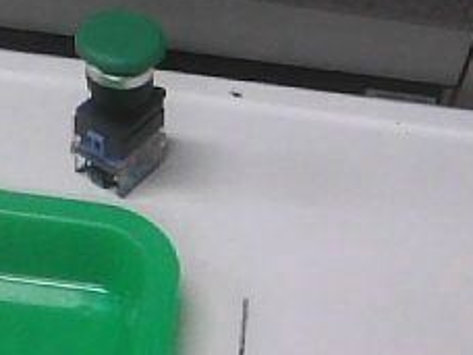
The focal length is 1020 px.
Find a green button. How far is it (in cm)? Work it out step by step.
Pixel: (121, 42)
Edge pixels: (77, 43), (164, 43)
Span in pixels = 164 − 77 = 87 px
Real span ≈ 3.6 cm
Distance from the camera = focal length × real span / span in pixels = 1020 × 3.6 / 87 = 42.2 cm
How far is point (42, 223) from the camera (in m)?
0.422
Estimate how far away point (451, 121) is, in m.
0.541
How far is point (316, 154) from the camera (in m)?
0.513
